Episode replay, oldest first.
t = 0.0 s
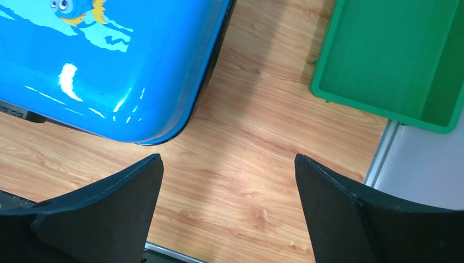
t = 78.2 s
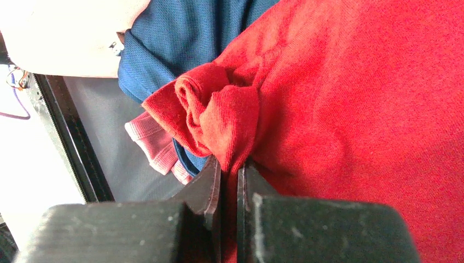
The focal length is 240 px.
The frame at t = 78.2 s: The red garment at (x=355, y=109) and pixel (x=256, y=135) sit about 2.0 inches from each other.
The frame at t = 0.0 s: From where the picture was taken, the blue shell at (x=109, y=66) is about 7.8 inches away.
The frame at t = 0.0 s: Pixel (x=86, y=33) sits 7.8 inches from the camera.
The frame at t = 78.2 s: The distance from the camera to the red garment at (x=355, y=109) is 4.5 inches.
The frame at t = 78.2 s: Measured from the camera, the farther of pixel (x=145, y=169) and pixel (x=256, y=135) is pixel (x=145, y=169).
